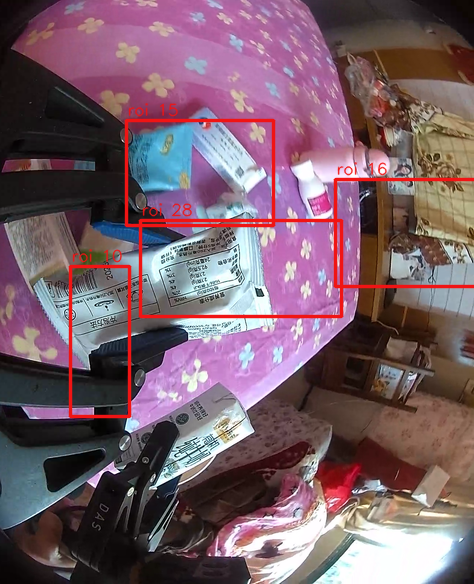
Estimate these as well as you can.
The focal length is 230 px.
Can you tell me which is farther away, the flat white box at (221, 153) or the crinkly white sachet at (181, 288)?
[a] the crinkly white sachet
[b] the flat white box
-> b
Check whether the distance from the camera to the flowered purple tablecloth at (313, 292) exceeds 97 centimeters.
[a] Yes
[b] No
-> b
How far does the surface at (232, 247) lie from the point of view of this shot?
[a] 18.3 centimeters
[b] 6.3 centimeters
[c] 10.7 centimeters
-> c
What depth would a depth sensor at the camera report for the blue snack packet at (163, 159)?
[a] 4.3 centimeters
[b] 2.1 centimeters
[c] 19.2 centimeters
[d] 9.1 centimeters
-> c
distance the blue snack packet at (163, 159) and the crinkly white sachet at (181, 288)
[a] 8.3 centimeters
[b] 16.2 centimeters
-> b
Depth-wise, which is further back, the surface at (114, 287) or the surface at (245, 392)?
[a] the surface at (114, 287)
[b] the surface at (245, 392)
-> b
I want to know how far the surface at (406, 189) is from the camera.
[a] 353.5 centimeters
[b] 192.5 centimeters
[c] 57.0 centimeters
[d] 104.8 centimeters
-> d
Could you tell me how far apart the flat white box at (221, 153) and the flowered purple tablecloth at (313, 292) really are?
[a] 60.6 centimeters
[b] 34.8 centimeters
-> b
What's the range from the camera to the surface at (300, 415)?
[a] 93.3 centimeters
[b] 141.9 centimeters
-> a
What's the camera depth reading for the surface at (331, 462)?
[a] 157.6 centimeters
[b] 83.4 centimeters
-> b
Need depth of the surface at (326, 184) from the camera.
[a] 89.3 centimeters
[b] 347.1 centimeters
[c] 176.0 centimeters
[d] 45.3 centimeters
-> d
